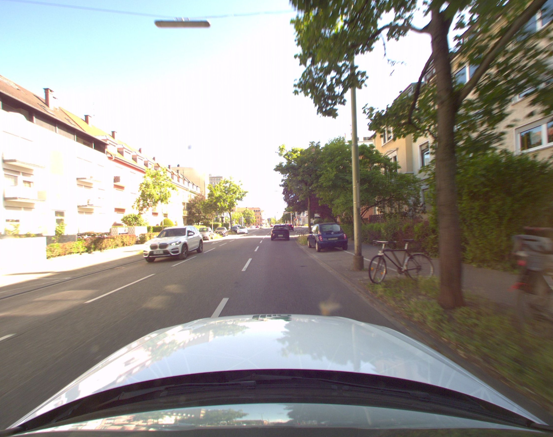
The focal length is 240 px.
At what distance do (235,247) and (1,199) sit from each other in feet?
57.6

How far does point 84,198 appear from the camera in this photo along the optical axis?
23.5 meters

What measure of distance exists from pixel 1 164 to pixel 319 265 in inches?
937

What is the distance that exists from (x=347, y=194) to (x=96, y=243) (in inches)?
692

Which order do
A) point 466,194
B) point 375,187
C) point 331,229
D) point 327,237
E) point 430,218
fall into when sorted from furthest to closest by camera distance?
point 375,187, point 331,229, point 327,237, point 430,218, point 466,194

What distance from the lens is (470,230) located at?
732 centimetres

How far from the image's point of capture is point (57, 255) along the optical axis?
43.2ft

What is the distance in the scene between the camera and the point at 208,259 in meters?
10.6

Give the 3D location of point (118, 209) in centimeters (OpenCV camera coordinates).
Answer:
(-2029, -109, 3012)

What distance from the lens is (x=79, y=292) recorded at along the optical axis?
5885mm

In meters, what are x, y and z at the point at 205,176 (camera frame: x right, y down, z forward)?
(-22.54, -13.24, 75.65)

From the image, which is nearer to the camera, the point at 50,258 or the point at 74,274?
the point at 74,274

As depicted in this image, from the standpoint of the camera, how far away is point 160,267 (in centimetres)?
941

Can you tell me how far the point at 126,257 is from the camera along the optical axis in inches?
521

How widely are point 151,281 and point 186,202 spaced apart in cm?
4955

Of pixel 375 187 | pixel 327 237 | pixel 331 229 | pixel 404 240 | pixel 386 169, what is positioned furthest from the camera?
pixel 386 169

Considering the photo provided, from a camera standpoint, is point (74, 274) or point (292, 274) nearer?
point (292, 274)

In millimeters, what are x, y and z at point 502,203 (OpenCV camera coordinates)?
(5823, -366, 6389)

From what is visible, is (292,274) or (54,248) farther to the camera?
(54,248)

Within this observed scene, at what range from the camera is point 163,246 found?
1098 cm

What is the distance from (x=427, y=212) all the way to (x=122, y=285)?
33.2ft

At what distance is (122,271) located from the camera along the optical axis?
884 centimetres

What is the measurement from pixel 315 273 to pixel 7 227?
23.0 meters
